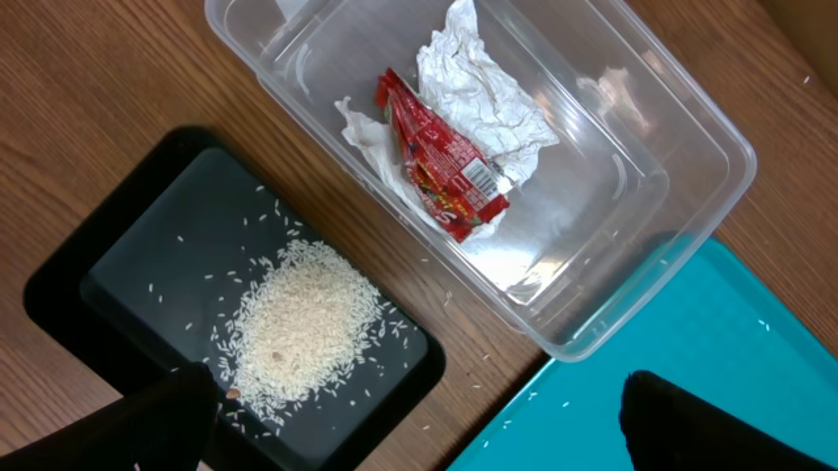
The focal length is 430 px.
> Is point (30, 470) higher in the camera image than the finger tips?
No.
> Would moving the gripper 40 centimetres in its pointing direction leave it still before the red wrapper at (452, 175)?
No.
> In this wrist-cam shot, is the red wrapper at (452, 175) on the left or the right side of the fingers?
Right.
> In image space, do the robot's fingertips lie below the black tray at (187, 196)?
Yes.
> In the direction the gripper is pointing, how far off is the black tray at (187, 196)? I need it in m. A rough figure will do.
0.25 metres.
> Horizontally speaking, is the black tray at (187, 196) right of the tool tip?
No.
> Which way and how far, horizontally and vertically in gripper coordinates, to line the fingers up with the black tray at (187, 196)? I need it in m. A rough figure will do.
Left 0.19 metres, down 0.05 metres.
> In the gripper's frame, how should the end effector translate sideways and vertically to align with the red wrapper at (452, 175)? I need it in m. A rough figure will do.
Right 0.02 metres, down 0.03 metres.
